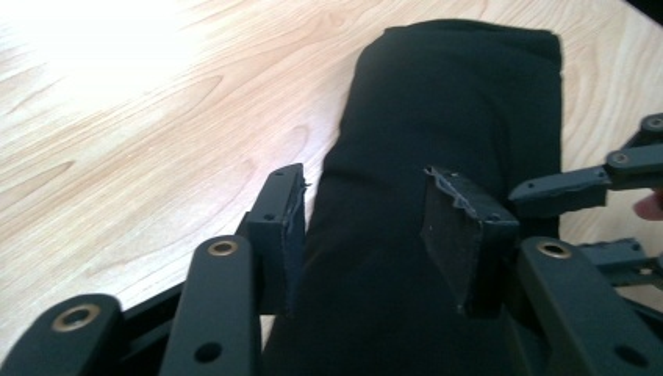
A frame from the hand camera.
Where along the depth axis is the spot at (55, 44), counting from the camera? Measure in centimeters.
About 20.9 centimeters from the camera.
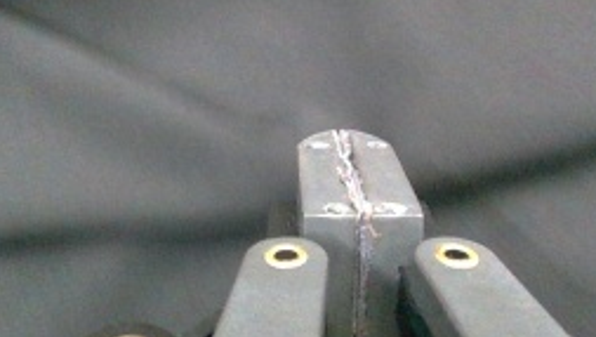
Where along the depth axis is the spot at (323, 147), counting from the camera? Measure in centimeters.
About 11.5 centimeters from the camera.
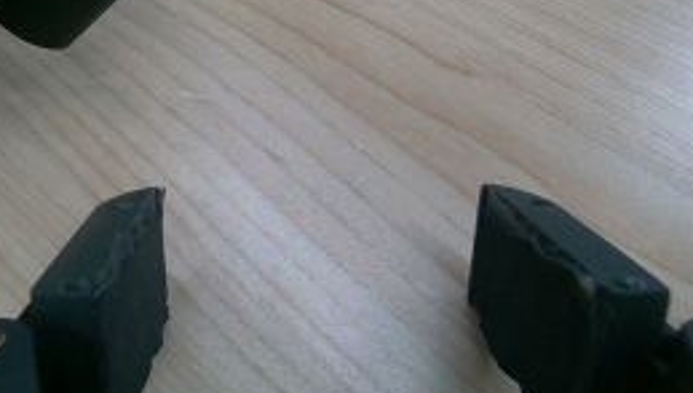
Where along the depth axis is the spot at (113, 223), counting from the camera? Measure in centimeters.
About 7.8 centimeters from the camera.
